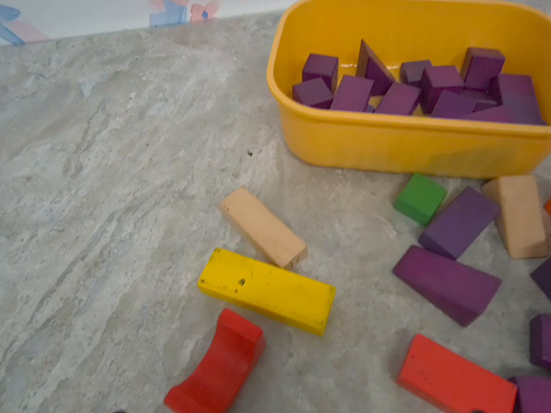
Is the yellow bin at (x=432, y=146) more than 500 mm from where the picture was taken? Write 1 for yes and 0 for no.
0
Depth to the spot at pixel (x=483, y=209), please. No need to be exact.
I'd estimate 249 mm.
What depth does the camera see the spot at pixel (x=80, y=56) at? No need to be exact.
425 mm from the camera.
the depth at the spot at pixel (x=517, y=81)? No need to be exact.
Somewhere near 296 mm.
